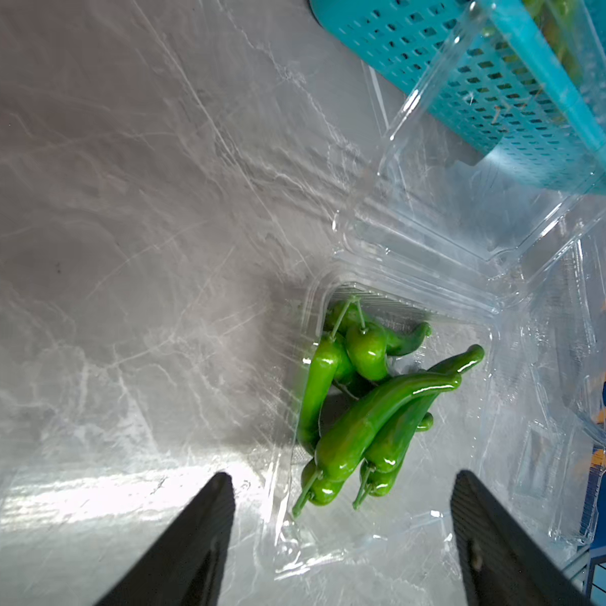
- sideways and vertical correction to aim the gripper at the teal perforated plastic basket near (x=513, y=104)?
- right: 9.7 cm and up: 9.3 cm
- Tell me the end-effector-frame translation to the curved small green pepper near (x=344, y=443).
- left: 0.1 cm, down: 6.1 cm and forward: 6.9 cm
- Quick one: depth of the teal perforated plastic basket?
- 19.7 cm
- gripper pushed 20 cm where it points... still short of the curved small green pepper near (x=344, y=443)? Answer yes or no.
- no
